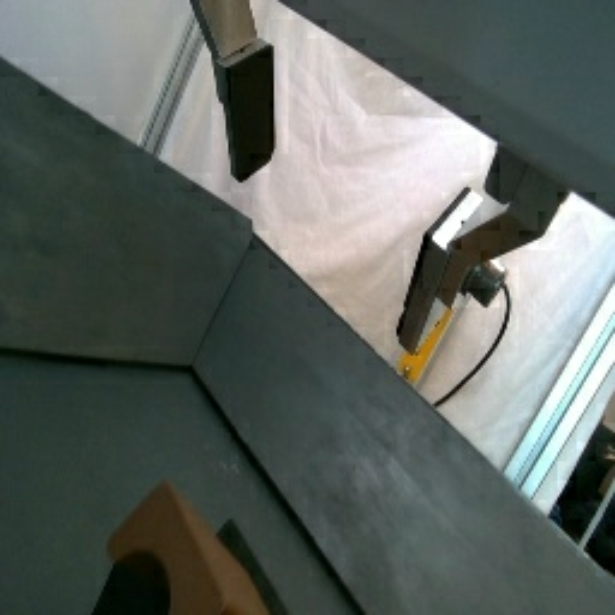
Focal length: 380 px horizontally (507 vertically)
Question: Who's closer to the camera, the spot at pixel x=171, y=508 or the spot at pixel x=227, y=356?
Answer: the spot at pixel x=171, y=508

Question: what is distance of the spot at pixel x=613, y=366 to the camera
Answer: about 457 mm

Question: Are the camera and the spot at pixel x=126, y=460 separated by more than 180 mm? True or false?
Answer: true

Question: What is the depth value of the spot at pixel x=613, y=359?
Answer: about 457 mm

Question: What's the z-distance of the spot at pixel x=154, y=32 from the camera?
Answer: about 891 mm

